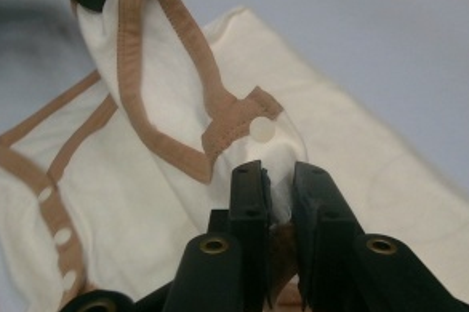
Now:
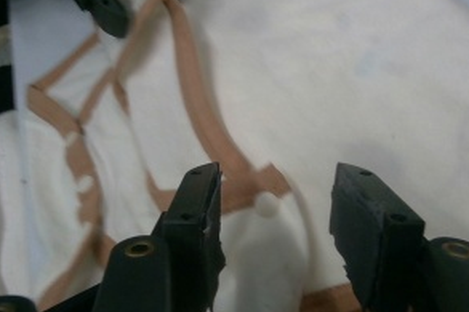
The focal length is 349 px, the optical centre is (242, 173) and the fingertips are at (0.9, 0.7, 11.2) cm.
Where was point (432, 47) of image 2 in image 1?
[346, 133]
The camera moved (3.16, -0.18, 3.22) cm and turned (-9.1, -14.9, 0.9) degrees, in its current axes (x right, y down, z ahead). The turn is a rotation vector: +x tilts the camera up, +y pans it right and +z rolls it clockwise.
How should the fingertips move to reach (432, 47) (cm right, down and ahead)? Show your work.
Match in image 1: (346, 133)
Lens distortion: small, but there's too little parallax to triangulate reliably
Depth: about 16.3 cm
Right of the camera: about 9.0 cm
Down from the camera: about -6.0 cm
From the fingertips = (right, down, depth) - fingertips = (9.0, -6.0, 16.3) - (0.9, 0.7, 11.2) = (8.1, -6.7, 5.1) cm
Between the fingers? no
